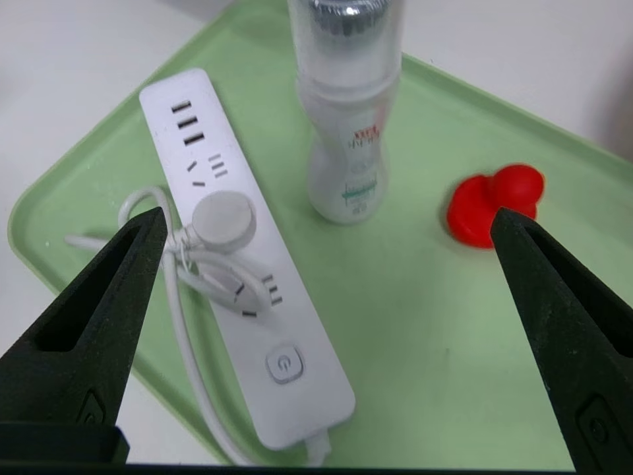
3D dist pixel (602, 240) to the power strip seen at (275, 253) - 19 centimetres.
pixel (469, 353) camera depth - 23 centimetres.
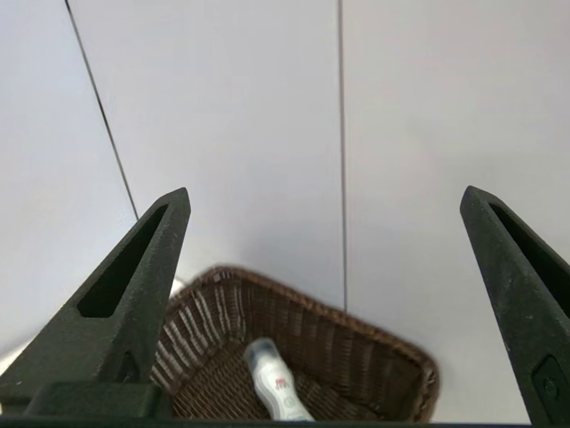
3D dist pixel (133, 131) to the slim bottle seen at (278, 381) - 37 centimetres.
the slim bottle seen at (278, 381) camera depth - 41 centimetres.
